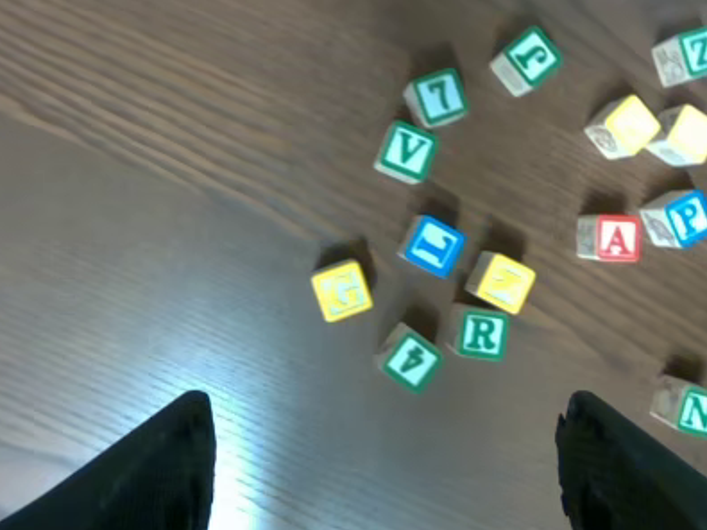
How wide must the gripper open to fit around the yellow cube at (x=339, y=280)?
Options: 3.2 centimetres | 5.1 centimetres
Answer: 3.2 centimetres
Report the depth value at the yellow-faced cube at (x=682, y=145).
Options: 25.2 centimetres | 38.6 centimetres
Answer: 38.6 centimetres
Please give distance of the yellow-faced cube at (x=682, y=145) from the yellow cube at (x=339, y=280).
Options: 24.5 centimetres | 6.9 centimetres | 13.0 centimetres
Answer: 24.5 centimetres
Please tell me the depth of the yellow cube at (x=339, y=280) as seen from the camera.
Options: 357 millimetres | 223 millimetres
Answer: 357 millimetres
